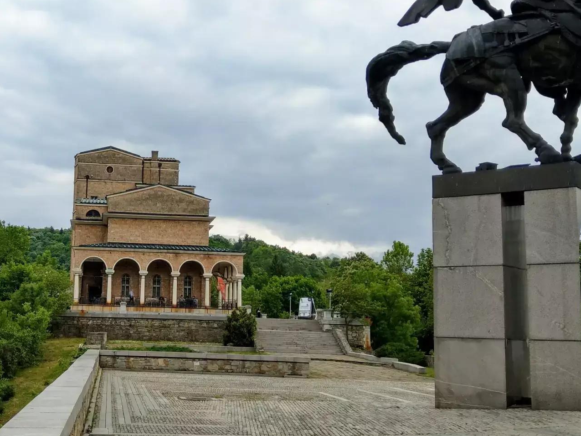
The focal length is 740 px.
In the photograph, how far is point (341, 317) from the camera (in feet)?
127

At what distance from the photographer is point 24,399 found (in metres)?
19.5

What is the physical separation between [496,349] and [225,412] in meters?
3.75

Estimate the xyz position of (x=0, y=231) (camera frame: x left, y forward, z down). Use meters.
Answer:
(19.57, 48.05, 0.93)

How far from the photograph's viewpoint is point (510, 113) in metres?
10.9

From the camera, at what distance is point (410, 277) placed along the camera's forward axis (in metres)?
51.4

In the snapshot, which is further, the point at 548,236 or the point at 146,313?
the point at 146,313

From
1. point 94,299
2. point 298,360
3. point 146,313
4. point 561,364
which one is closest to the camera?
point 561,364

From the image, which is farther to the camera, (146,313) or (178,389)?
(146,313)

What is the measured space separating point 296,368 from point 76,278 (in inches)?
1020

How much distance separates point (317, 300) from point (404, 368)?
128ft

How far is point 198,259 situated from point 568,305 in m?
34.9

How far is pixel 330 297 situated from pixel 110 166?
24.8 metres

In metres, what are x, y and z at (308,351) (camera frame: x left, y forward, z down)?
(-0.73, 32.96, 5.83)

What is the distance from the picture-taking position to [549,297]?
33.9 feet

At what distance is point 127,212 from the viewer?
4635cm

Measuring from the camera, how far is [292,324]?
39802 mm

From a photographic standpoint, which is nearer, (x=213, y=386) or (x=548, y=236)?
(x=548, y=236)

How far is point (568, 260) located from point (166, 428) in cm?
563

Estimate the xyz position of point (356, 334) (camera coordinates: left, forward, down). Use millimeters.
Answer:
(-3208, 38095, 5804)

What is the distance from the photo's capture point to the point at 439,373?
10864 millimetres

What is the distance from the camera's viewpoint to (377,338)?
137ft

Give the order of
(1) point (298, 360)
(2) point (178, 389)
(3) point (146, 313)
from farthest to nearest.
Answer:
(3) point (146, 313) > (1) point (298, 360) > (2) point (178, 389)
